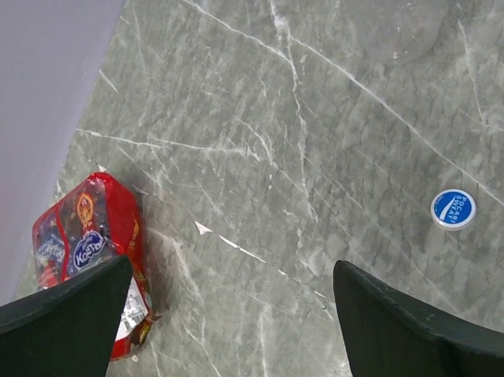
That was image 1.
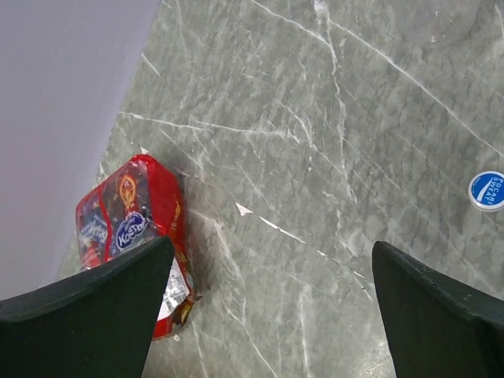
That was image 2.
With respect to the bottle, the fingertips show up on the left side of the frame.
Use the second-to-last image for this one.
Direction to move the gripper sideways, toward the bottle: right.
